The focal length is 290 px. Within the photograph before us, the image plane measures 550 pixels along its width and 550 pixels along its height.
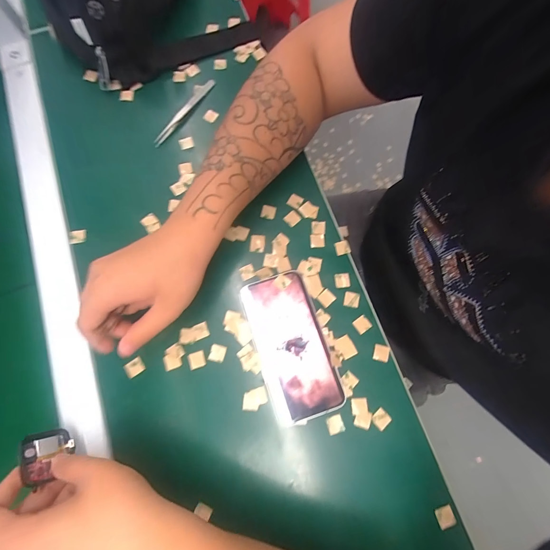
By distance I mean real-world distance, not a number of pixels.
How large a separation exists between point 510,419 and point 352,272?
180mm

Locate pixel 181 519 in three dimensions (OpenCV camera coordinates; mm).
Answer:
(-67, 176, 212)

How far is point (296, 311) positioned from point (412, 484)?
204mm

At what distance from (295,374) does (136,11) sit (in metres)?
0.48

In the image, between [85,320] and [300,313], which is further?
[300,313]

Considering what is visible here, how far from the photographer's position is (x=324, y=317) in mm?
316

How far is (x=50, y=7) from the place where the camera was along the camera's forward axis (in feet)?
1.15

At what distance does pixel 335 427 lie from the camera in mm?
291

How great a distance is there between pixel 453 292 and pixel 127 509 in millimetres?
307

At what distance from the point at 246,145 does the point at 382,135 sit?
1111 mm

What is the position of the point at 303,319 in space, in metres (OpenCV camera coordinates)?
(0.030, 0.047, 0.309)

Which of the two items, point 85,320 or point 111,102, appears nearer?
point 85,320

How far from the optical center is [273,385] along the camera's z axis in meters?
0.30

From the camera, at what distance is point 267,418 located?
342mm

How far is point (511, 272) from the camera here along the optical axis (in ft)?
0.68

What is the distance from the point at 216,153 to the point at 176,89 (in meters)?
0.19

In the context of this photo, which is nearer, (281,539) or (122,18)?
(281,539)

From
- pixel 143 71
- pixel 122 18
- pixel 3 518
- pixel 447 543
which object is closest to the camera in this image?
pixel 3 518

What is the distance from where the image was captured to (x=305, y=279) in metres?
0.32

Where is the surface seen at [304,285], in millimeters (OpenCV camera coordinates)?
(32, 12, 322)

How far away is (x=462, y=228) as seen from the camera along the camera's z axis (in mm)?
244

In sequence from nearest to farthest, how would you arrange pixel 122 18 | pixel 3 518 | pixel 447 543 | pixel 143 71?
pixel 3 518, pixel 447 543, pixel 122 18, pixel 143 71

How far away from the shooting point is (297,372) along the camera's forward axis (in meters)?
0.29
